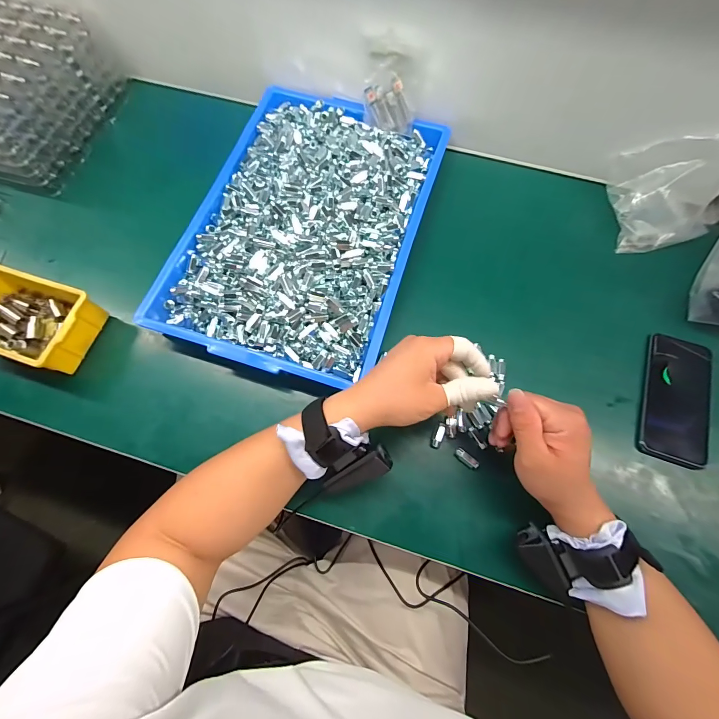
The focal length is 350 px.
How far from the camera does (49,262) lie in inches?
19.33

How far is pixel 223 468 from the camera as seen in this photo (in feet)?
1.088

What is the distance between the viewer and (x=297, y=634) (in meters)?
0.433

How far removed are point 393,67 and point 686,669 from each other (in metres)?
0.713

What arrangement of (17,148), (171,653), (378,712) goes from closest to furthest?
(171,653) < (378,712) < (17,148)

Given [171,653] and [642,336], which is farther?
[642,336]

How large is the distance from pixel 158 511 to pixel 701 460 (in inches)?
22.78

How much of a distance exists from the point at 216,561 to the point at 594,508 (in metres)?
0.352

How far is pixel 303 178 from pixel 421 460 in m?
0.399

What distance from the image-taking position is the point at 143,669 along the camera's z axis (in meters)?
0.217

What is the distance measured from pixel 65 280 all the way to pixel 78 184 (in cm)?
18.4

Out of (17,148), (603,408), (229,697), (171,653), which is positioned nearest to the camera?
(171,653)

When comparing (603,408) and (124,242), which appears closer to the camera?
(603,408)

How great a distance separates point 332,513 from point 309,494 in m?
0.032

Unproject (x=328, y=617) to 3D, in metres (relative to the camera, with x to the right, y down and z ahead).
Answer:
(-0.042, 0.345, 0.465)

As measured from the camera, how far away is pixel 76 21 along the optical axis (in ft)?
1.638

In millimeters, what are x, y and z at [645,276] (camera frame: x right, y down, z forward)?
(396, -115, 481)

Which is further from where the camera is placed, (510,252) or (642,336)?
(510,252)

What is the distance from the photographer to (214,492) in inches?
12.71

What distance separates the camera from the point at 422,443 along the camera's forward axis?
407mm

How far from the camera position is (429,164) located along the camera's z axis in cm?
49.6

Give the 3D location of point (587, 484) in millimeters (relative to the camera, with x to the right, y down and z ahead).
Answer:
(204, 112, 311)

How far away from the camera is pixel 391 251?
452mm
